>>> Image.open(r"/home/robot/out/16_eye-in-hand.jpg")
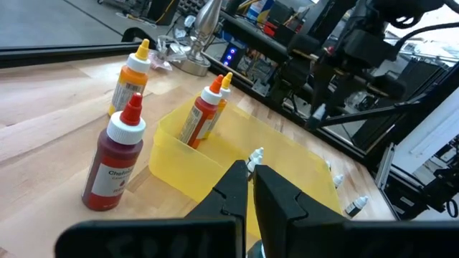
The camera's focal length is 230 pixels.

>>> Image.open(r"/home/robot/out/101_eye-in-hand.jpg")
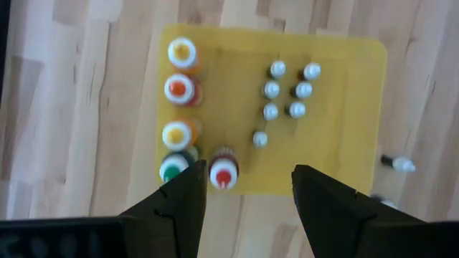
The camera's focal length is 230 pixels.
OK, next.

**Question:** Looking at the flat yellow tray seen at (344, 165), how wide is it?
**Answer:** roughly 31.6 cm

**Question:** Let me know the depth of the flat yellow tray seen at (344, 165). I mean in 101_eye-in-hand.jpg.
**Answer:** roughly 33.7 cm

